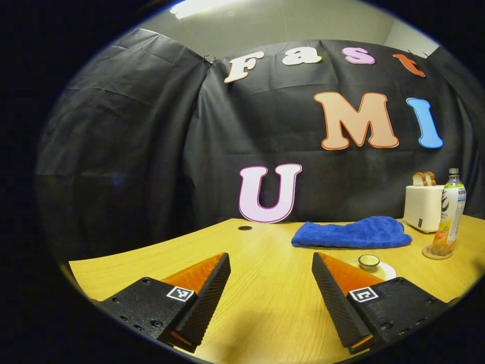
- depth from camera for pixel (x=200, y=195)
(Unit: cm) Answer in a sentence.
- Along the camera's viewing axis, pixel (x=200, y=195) is 107.8 cm out.
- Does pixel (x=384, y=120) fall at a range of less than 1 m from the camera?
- yep
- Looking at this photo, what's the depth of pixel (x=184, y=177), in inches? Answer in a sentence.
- Pixel (x=184, y=177) is at a depth of 44.0 in.
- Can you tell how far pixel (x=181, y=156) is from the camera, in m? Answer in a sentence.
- From the viewpoint of this photo, pixel (x=181, y=156) is 1.128 m away.
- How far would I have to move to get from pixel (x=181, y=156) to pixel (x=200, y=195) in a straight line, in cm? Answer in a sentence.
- The 3D distance between pixel (x=181, y=156) and pixel (x=200, y=195) comes to 35.5 cm.
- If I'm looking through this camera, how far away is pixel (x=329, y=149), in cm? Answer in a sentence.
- From the viewpoint of this photo, pixel (x=329, y=149) is 70.1 cm away.
